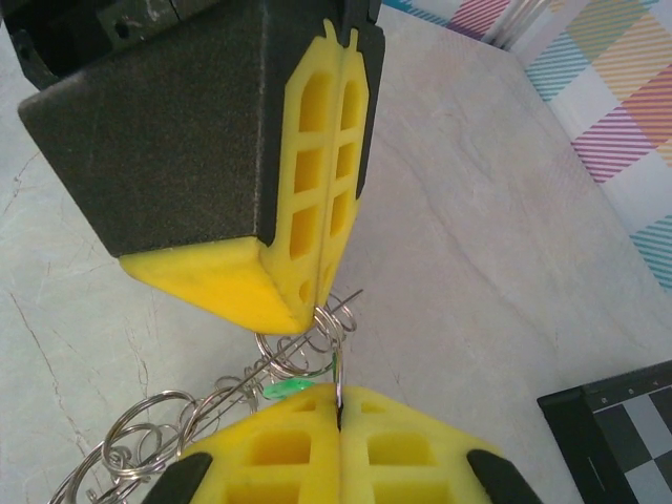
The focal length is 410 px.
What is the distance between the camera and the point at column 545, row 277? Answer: Close to 427 mm.
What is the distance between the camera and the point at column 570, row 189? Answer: Close to 557 mm.
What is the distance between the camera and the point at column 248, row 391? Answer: Close to 237 mm.
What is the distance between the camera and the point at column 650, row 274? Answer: Close to 530 mm.
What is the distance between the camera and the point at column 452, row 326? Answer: Close to 336 mm.
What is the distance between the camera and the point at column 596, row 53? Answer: Close to 624 mm.
